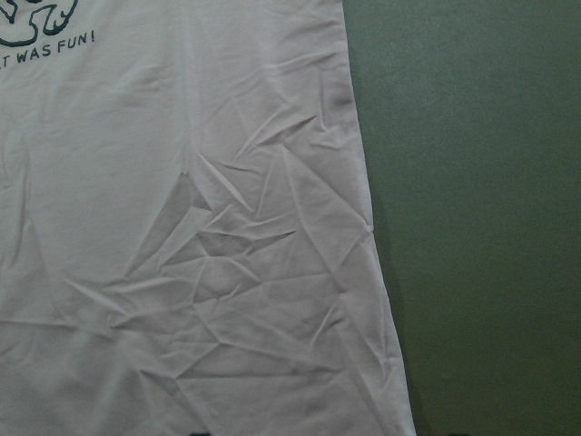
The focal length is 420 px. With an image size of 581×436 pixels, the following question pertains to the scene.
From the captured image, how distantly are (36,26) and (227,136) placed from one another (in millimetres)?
195

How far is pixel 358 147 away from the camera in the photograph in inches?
9.96

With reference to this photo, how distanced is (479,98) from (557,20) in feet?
0.224

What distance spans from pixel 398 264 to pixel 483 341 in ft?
0.186

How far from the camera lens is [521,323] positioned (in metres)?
0.213

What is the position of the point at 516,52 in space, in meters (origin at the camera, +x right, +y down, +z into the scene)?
(0.134, -0.098, 0.250)

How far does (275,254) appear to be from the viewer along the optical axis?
246mm

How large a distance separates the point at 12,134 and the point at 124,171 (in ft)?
0.329

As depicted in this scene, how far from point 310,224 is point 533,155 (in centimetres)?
13.0

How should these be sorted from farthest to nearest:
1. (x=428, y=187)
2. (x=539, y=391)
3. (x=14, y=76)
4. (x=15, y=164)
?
(x=14, y=76)
(x=15, y=164)
(x=428, y=187)
(x=539, y=391)

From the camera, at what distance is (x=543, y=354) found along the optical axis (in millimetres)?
208

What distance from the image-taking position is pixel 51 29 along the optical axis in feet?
1.063

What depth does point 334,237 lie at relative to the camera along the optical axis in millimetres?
241

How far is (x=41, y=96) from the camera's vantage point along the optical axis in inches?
12.19

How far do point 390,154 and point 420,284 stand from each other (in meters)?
0.078

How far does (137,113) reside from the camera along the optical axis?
0.946 feet

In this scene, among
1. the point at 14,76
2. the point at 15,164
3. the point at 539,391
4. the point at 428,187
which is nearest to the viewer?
the point at 539,391

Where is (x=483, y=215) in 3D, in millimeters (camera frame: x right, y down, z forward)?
(105, -1, 230)

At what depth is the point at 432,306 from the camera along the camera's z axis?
0.732ft

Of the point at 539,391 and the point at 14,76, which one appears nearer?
the point at 539,391

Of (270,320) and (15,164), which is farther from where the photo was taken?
(15,164)

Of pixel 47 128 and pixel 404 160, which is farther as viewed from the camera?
pixel 47 128

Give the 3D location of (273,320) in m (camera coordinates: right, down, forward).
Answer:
(-0.010, 0.058, 0.237)
